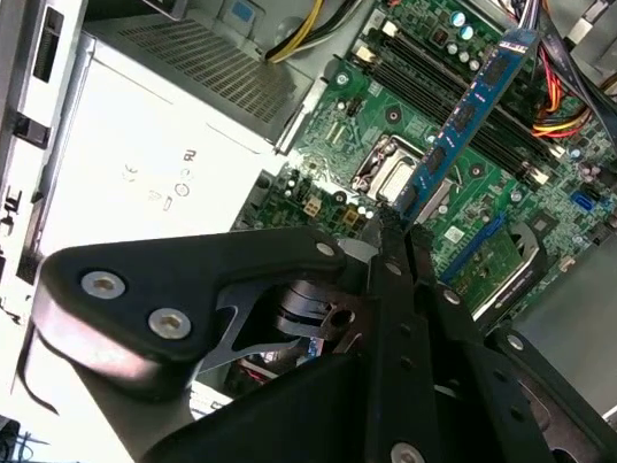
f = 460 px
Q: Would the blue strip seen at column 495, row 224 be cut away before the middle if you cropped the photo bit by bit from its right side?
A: yes
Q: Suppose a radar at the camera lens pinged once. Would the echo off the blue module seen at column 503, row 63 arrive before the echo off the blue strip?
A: yes
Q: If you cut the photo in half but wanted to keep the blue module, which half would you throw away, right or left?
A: left
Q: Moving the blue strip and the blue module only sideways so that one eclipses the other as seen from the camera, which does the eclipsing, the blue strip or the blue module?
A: the blue module
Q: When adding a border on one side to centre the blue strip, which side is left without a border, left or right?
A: left
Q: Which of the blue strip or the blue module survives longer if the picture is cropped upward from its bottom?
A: the blue module
